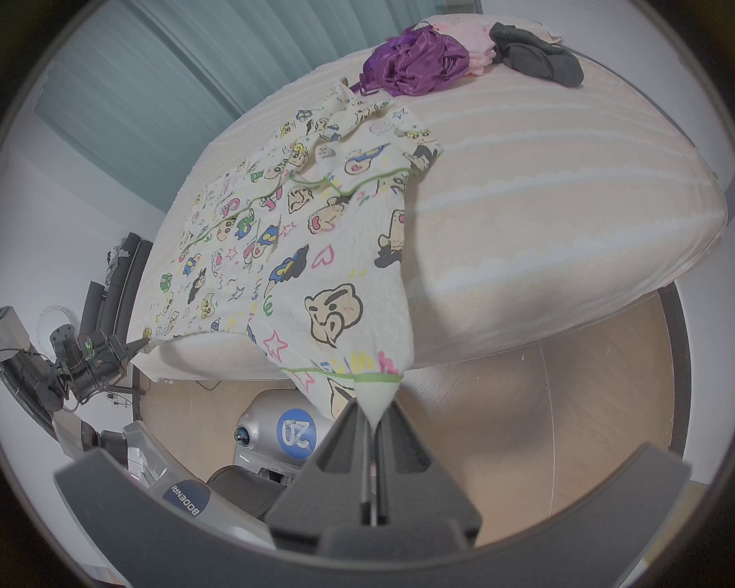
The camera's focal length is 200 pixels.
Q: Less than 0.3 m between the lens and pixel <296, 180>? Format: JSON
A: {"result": true}
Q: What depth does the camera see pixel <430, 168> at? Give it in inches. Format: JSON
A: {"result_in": 7.2}
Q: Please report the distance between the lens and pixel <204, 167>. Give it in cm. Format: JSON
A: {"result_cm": 65.3}
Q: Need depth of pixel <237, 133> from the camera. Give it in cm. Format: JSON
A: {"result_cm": 62.9}
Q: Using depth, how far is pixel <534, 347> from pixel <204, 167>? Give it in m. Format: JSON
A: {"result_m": 1.422}
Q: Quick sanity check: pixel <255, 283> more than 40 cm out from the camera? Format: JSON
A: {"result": false}
